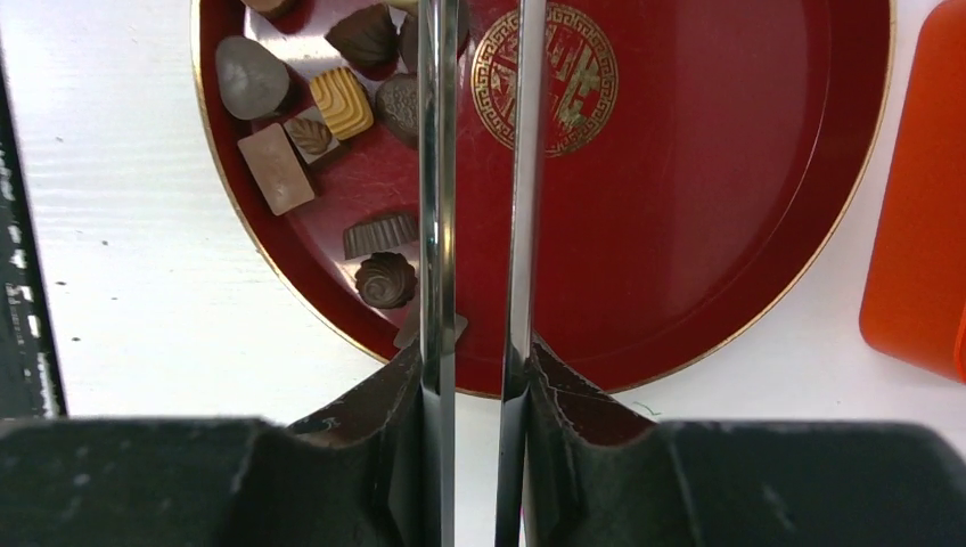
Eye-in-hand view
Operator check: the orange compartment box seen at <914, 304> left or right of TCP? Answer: Right, no doubt.
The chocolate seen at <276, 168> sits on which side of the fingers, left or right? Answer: Left, no doubt.
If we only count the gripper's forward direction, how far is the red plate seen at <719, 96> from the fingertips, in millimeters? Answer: 136mm.
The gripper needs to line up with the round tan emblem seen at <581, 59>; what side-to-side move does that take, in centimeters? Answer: Close to 4.9cm right.
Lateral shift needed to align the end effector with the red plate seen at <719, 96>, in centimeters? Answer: Around 11.8cm right.
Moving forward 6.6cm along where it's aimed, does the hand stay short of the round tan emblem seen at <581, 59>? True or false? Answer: True.
